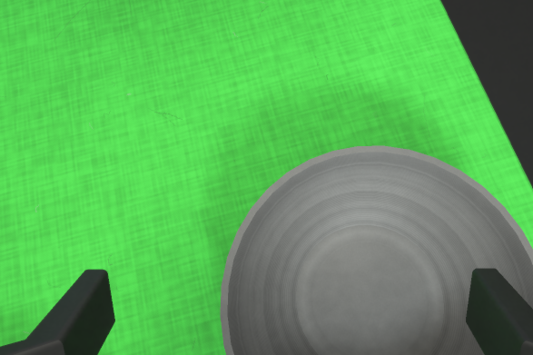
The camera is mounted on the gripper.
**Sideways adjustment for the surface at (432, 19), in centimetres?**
right: 8.9 centimetres

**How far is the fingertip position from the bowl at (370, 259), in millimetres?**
approximately 118 millimetres

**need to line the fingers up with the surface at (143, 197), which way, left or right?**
left

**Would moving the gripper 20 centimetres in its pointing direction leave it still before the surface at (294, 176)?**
no

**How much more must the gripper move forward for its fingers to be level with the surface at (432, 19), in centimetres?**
approximately 18.4 centimetres

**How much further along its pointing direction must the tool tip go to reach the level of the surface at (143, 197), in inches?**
approximately 4.9 inches

